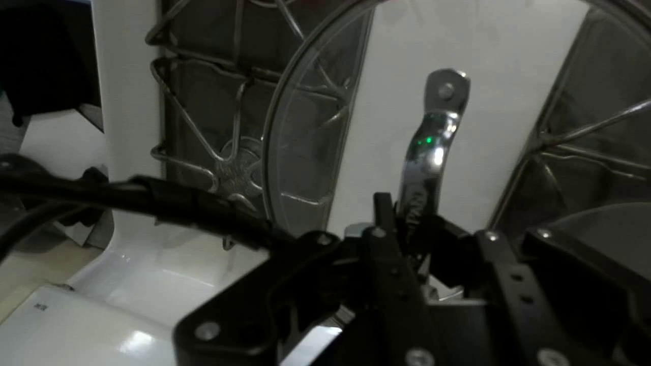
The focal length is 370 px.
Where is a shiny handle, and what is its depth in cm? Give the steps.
Location: (429, 147)
Endpoints: (410, 223), (453, 69)
Apparent span = sqrt((453 - 410)^2 + (223 - 69)^2) = 160 px
True span ≈ 6.6 cm
Depth = focal length * true span / apparent span = 370 * 6.6 / 160 = 15.3 cm
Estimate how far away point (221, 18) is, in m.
0.368
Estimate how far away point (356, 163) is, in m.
0.400
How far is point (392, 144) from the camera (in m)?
0.382
